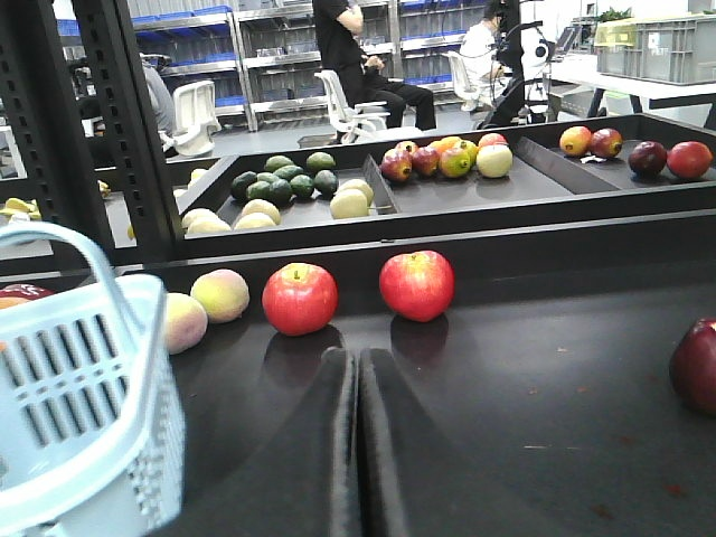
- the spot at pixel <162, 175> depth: 33.8 inches
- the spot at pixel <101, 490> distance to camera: 11.8 inches
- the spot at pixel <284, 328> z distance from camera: 27.5 inches
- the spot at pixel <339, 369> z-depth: 4.1 inches
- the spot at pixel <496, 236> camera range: 31.3 inches
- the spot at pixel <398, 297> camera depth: 27.4 inches
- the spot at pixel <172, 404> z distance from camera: 18.9 inches
